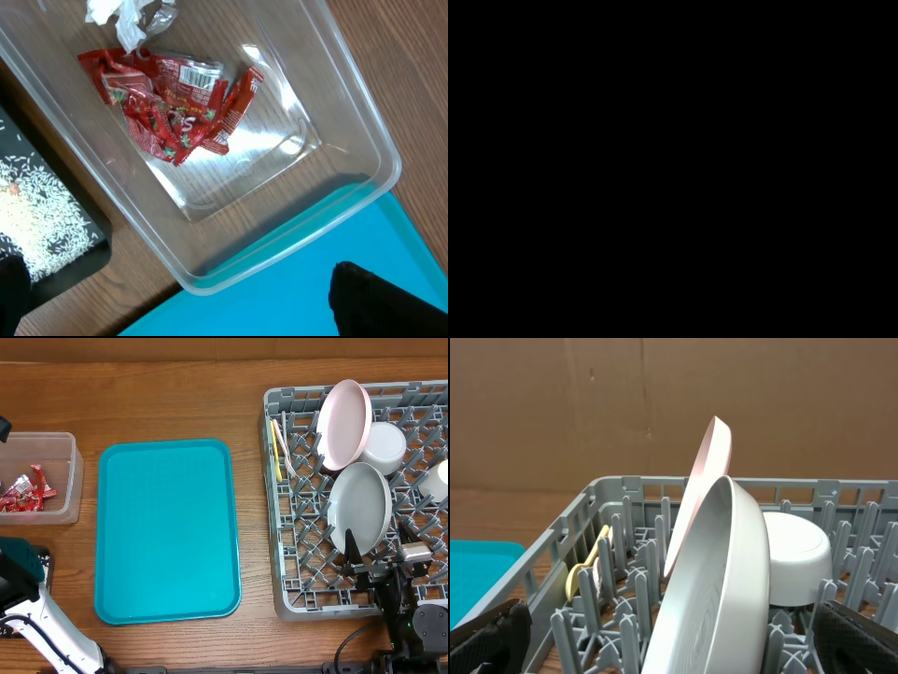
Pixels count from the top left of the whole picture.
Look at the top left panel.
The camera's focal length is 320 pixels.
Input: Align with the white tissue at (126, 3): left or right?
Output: left
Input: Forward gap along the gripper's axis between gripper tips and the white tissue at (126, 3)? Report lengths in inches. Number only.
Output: 7.5
